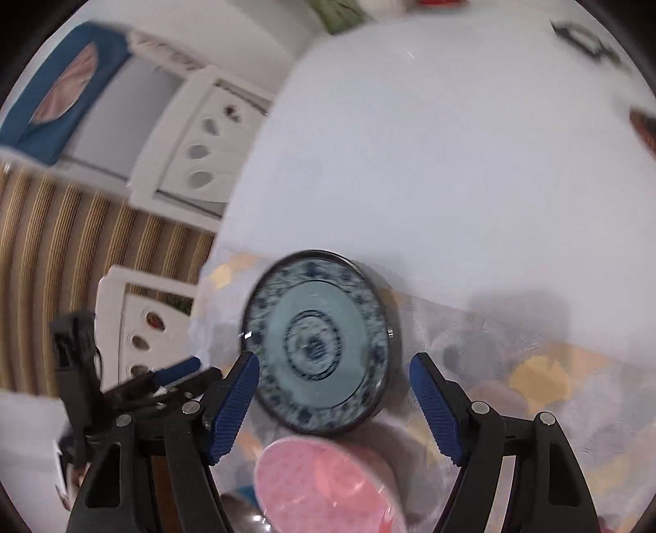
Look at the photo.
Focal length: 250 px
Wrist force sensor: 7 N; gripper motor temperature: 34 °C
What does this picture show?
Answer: A black gripper with blue pads is over a white table holding a patterned blue plate and a pink dotted bowl on a patterned covering, with white chairs beside the table.
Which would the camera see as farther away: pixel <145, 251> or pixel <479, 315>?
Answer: pixel <145, 251>
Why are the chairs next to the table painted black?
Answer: The chairs next to the table are actually white.
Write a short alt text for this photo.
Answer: A robot gripper with blue pads hovers over a white table set with dishes.
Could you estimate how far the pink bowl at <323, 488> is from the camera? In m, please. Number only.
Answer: 0.20
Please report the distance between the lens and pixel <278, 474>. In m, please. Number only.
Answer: 0.18
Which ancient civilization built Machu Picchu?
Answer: The Inca
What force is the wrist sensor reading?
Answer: 7 N
